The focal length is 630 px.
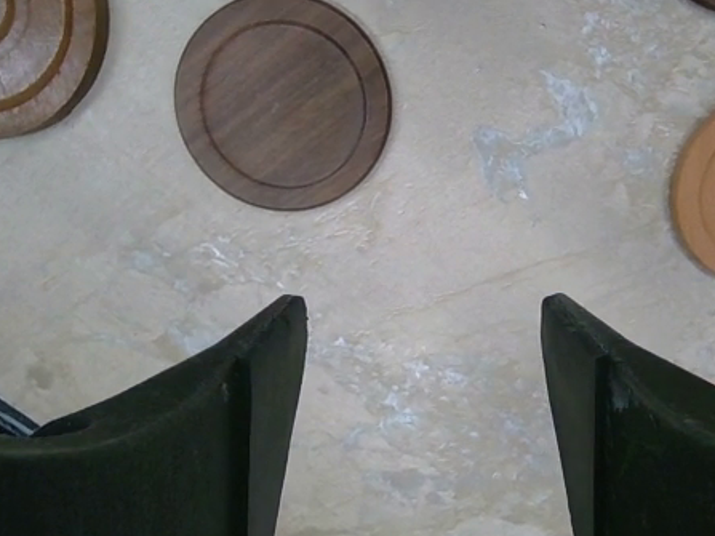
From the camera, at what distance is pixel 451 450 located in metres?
0.317

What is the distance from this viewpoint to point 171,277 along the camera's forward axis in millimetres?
299

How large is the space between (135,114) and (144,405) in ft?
0.710

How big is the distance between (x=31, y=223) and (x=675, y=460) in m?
0.294

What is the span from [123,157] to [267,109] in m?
0.069

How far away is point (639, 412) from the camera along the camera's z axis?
0.257 ft

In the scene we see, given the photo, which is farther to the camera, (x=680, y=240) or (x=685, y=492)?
(x=680, y=240)

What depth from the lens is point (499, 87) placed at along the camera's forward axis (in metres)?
0.259

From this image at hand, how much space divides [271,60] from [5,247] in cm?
15.0

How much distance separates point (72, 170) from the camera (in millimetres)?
286

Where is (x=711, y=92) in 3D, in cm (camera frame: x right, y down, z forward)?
(15.2, -7.6, 25.1)

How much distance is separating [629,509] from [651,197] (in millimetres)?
217

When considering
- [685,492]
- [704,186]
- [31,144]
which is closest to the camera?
[685,492]

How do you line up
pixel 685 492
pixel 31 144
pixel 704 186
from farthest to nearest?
pixel 31 144
pixel 704 186
pixel 685 492

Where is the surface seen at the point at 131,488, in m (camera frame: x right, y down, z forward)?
(-0.022, 0.022, 0.066)

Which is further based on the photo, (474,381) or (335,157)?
(474,381)

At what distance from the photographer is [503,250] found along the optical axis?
281mm

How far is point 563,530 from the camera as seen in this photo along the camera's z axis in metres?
0.327

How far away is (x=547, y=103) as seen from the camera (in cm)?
25.9

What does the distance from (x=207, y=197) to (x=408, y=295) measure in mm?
100

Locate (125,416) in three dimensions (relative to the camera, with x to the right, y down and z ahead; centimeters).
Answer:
(-2.9, 1.9, 8.3)

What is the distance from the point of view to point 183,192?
28.5 centimetres
